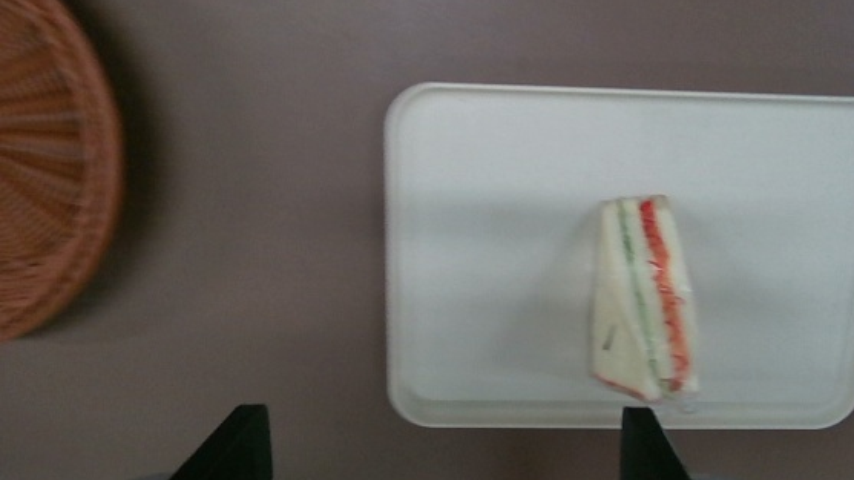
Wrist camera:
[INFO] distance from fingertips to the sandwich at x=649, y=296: 0.266 meters.
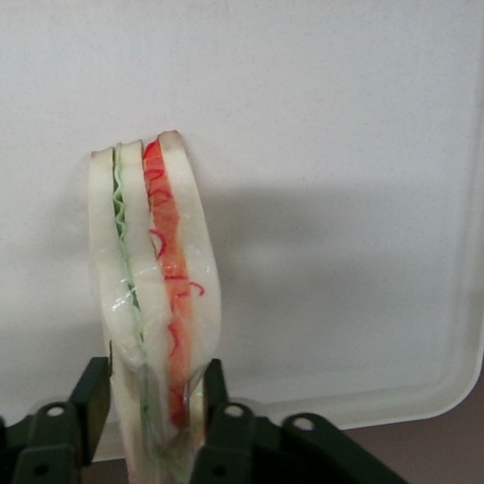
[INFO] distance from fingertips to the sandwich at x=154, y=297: 0.036 meters.
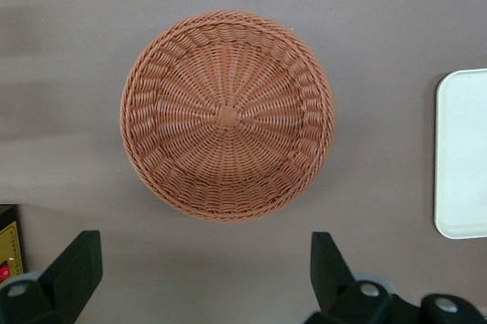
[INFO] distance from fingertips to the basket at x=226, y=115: 0.367 meters.
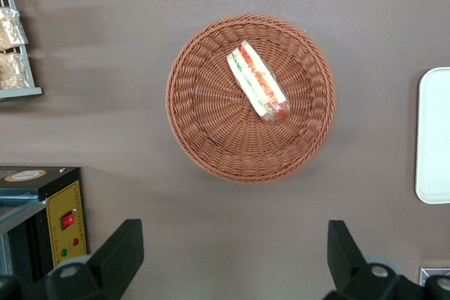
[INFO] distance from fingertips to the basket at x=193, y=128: 0.435 meters.
